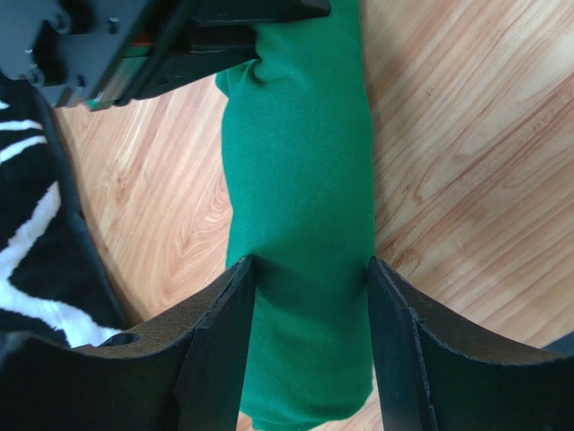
Figure out the distance from the fingertips to the thick green roll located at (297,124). Measure in centimetres.
roughly 5.6 centimeters

